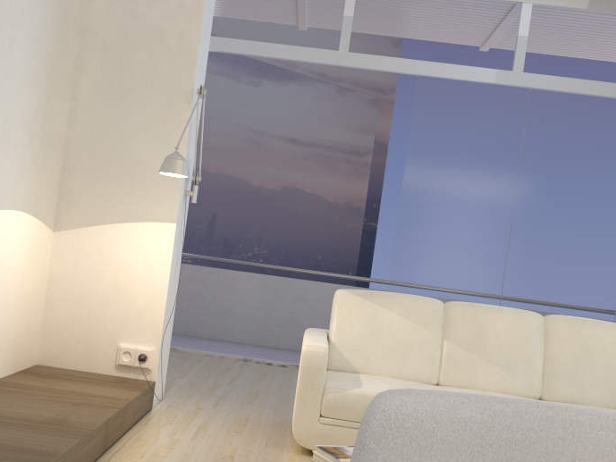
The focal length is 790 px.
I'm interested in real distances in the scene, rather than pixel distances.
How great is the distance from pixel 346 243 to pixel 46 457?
11435mm

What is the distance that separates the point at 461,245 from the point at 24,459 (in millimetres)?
5109

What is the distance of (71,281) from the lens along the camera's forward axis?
14.9 feet

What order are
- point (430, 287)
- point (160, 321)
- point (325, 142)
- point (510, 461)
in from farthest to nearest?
point (325, 142) → point (430, 287) → point (160, 321) → point (510, 461)

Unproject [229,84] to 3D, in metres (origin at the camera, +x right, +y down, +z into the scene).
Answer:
(-1.22, -2.25, 12.28)

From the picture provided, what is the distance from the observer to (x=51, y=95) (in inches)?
167

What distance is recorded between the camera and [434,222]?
7150 mm

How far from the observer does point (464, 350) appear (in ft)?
14.8

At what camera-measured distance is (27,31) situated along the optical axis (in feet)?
12.5

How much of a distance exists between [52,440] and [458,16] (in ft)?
20.3

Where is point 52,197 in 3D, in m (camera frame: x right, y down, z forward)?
(-1.46, -0.19, 4.45)

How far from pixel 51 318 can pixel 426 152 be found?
12.7ft

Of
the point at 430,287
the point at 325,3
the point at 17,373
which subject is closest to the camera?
the point at 17,373

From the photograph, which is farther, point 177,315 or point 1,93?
point 177,315

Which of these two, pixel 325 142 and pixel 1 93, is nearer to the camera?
pixel 1 93

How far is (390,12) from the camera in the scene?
26.2 ft

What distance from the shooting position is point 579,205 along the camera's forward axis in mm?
7153

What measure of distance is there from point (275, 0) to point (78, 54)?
12.4ft

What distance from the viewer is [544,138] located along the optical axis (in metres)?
7.18

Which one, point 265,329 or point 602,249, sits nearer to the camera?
point 602,249

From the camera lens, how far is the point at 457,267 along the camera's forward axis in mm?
7133

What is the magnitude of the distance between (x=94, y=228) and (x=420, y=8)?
4459mm

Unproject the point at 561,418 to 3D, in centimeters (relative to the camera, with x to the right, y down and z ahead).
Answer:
(26, 19, 81)
